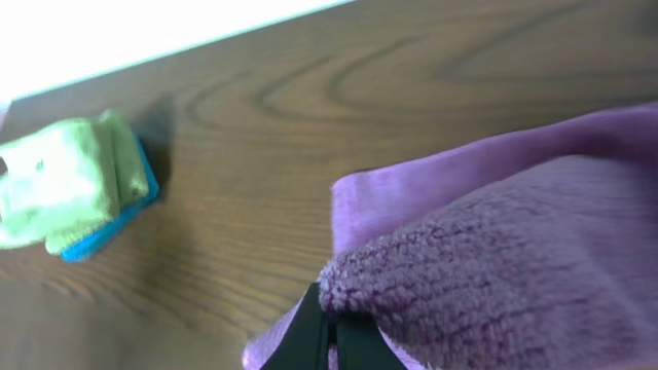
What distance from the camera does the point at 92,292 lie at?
41.6 cm

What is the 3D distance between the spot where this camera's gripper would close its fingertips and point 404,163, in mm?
188

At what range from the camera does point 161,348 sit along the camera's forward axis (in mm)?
338

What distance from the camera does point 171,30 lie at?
46.0cm

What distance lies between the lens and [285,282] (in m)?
0.295

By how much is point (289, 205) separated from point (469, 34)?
215 mm

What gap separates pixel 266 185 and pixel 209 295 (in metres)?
0.123

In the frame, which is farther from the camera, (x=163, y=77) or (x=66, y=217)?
(x=163, y=77)

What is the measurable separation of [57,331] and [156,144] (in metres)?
0.273

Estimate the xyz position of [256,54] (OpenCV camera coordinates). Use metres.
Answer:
(-0.082, -0.153, 0.395)

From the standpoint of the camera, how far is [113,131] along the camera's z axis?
1.273ft

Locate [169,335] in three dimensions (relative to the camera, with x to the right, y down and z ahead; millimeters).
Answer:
(-161, 156, 339)

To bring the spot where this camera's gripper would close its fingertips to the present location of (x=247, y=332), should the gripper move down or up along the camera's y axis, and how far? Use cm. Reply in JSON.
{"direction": "down", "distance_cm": 9.9}

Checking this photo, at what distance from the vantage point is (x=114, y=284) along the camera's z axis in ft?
1.310

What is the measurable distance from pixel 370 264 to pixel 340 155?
218 millimetres

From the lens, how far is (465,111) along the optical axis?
262 millimetres

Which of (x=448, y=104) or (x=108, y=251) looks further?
(x=108, y=251)

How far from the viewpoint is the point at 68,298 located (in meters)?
0.435

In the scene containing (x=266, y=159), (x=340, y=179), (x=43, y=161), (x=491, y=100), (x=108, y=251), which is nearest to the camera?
(x=491, y=100)

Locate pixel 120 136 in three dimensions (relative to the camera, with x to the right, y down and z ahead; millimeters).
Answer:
(-243, -56, 392)

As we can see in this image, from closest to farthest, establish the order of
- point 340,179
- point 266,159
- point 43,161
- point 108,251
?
1. point 340,179
2. point 266,159
3. point 43,161
4. point 108,251

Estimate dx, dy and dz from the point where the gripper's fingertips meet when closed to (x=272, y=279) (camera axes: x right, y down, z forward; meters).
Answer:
(-0.048, 0.051, 0.206)

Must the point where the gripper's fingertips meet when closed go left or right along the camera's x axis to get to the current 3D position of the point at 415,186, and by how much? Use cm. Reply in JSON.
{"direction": "right", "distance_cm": 6.7}

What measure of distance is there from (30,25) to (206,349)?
56.3 cm

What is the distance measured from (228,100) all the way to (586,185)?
34.9cm

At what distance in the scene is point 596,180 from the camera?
0.180 m

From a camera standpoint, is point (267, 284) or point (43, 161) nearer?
point (267, 284)
